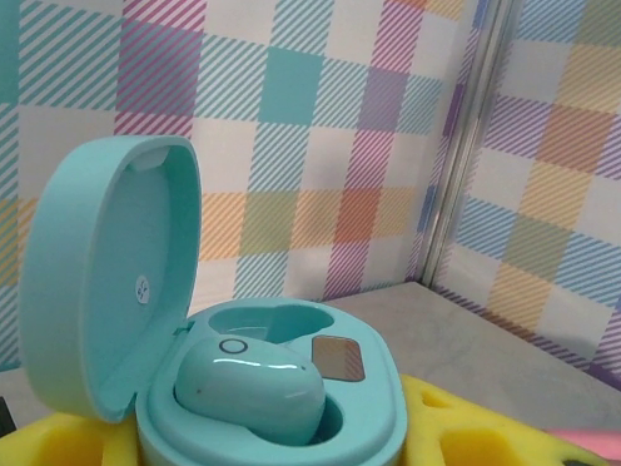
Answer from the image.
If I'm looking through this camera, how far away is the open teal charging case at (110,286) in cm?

7.3 centimetres

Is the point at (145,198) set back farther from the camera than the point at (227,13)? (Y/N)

N

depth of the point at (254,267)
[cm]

66.7 centimetres

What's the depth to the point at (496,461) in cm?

6.9 centimetres

